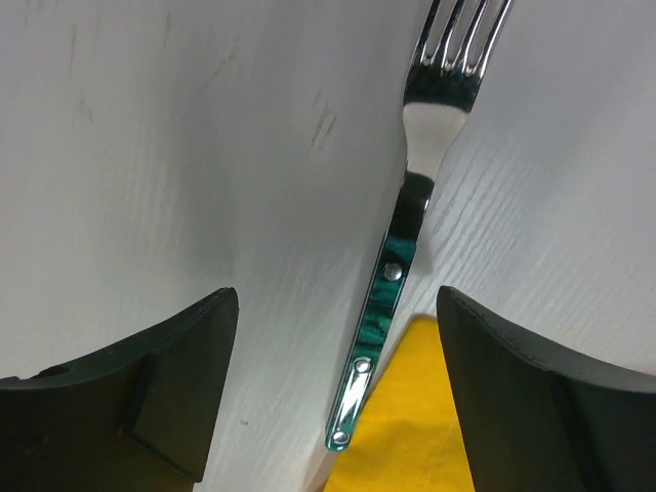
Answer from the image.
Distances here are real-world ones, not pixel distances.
* **the spot at pixel (305, 456) → the spot at pixel (239, 15) length:** 20 cm
* **the spot at pixel (269, 191)–the spot at pixel (428, 396) distance:** 12 cm
* **depth to the spot at pixel (239, 15):** 12 cm
